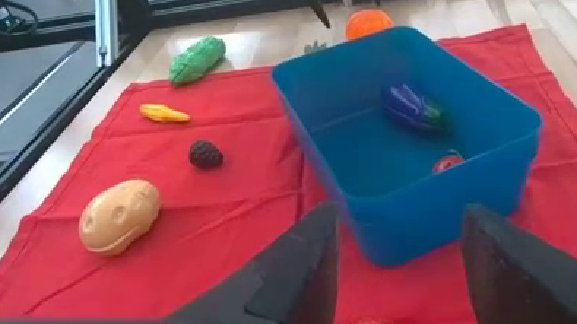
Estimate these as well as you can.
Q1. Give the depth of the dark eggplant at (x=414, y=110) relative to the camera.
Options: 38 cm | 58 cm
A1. 38 cm

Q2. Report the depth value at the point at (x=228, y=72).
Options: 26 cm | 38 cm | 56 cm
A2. 56 cm

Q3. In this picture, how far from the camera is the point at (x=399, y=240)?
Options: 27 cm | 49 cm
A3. 27 cm

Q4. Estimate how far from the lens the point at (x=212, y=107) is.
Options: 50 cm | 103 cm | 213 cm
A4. 50 cm

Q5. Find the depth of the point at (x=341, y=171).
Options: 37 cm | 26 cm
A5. 37 cm

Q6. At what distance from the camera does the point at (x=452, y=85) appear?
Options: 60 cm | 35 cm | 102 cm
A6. 35 cm

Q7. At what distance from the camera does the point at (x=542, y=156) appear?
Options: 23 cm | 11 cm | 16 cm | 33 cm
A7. 33 cm

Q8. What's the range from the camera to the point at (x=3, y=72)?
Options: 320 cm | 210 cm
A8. 320 cm

